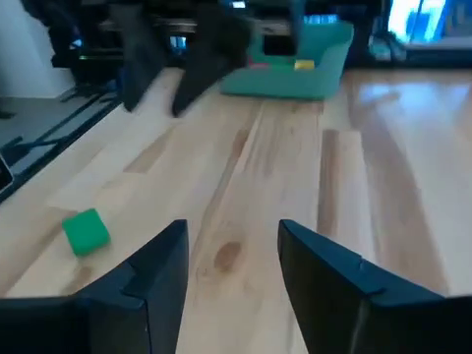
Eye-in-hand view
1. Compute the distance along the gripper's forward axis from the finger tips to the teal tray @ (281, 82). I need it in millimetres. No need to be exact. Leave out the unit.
383
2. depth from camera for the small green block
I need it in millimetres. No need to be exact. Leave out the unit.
264
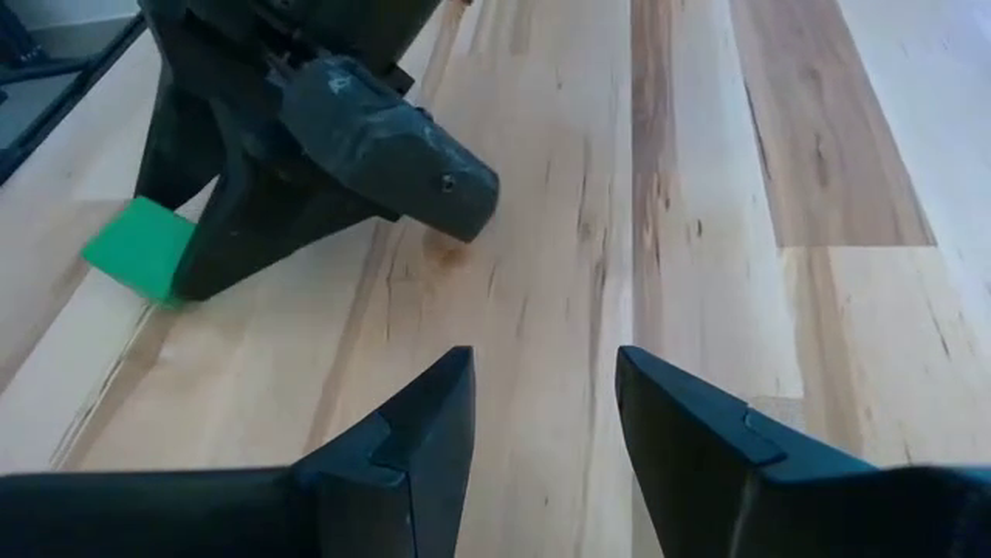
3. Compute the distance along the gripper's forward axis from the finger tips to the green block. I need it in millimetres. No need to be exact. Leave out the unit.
77
